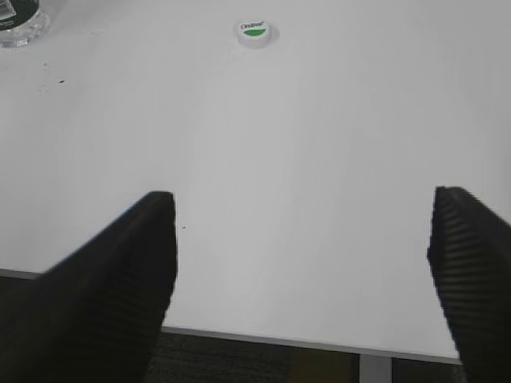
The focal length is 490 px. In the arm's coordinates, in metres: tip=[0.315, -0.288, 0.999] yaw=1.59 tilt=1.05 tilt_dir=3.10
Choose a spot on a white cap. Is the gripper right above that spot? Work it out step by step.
White cap: pixel (254, 32)
Going straight down, the gripper lands at: (260, 380)
Offset right in the image ~ -0.018 m
Offset up in the image ~ 0.287 m
Image right, in the arm's axes = (cos(yaw), sin(yaw)) = (cos(1.59), sin(1.59)) = (-0.019, 1.000)
Image up, in the arm's axes = (-sin(yaw), cos(yaw)) = (-1.000, -0.019)
Move = offset right * image right + offset up * image up = -0.018 * (-0.019, 1.000) + 0.287 * (-1.000, -0.019) = (-0.287, -0.023) m
Target = tip + move = (0.315, -0.288) + (-0.287, -0.023) = (0.028, -0.311) m
Distance to move = sqrt((-0.287)**2 + (-0.023)**2) = 0.288 m
Lined up (within 0.02 m)? 0.288 >= 0.02, so no
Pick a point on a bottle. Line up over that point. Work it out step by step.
Bottle: pixel (17, 20)
Going straight down, the gripper lands at: (260, 380)
Offset right in the image ~ -0.218 m
Offset up in the image ~ 0.272 m
Image right, in the arm's axes = (cos(yaw), sin(yaw)) = (cos(1.59), sin(1.59)) = (-0.019, 1.000)
Image up, in the arm's axes = (-sin(yaw), cos(yaw)) = (-1.000, -0.019)
Move = offset right * image right + offset up * image up = -0.218 * (-0.019, 1.000) + 0.272 * (-1.000, -0.019) = (-0.268, -0.223) m
Target = tip + move = (0.315, -0.288) + (-0.268, -0.223) = (0.047, -0.511) m
Distance to move = sqrt((-0.268)**2 + (-0.223)**2) = 0.349 m
Lined up before the move (within 0.02 m)? 0.349 >= 0.02, so no
